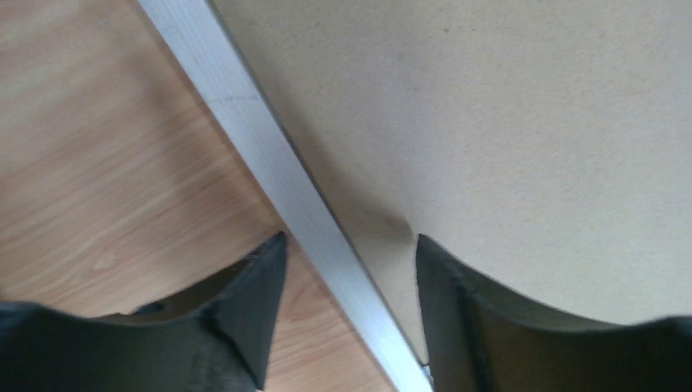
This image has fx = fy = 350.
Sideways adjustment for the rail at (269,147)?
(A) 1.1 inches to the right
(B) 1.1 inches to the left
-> (B) 1.1 inches to the left
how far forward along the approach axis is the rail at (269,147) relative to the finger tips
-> 0.6 inches
